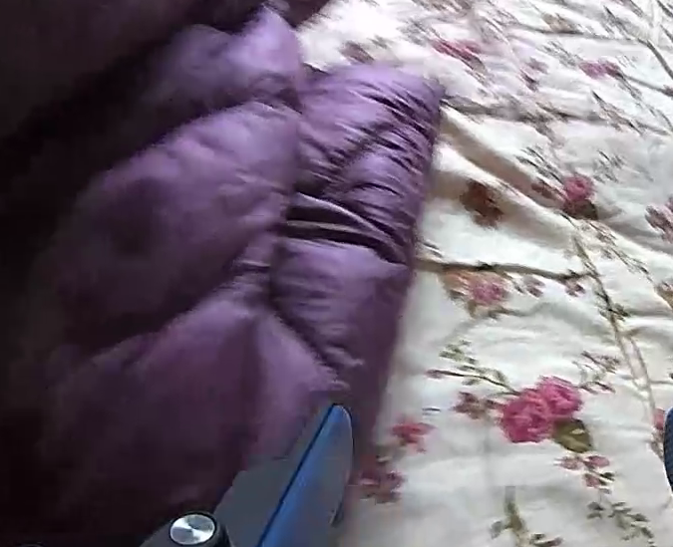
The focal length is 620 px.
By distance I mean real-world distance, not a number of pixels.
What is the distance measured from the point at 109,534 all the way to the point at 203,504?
0.071 feet

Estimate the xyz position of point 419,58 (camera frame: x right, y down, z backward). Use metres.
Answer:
(0.038, -0.107, -0.292)

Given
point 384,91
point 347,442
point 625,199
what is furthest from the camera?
point 625,199

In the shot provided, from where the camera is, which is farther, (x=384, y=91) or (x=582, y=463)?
(x=384, y=91)

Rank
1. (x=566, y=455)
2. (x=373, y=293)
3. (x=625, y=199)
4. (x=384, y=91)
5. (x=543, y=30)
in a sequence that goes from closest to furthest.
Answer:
(x=373, y=293) < (x=566, y=455) < (x=384, y=91) < (x=625, y=199) < (x=543, y=30)

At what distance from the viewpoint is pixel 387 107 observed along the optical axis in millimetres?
192

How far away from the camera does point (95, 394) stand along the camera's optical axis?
0.369ft

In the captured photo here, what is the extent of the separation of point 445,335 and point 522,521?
0.217ft

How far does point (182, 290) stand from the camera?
128mm

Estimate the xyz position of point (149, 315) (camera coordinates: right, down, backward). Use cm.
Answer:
(-3.9, 0.9, -12.4)

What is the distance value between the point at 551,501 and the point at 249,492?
0.357ft

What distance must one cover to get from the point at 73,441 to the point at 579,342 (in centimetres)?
16.3

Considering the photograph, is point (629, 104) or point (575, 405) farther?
point (629, 104)

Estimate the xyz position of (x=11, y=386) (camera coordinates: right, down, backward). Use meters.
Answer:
(-0.067, 0.022, -0.110)

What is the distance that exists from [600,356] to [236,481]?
14.9 cm

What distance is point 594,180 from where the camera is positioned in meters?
0.25

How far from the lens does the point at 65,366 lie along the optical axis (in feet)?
0.38

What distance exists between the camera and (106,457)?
109 mm

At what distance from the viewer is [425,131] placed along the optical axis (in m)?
0.20

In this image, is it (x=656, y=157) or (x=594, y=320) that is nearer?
(x=594, y=320)

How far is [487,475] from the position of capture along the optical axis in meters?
0.17

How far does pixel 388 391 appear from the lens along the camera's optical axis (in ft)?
0.60

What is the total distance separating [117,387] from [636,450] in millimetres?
153
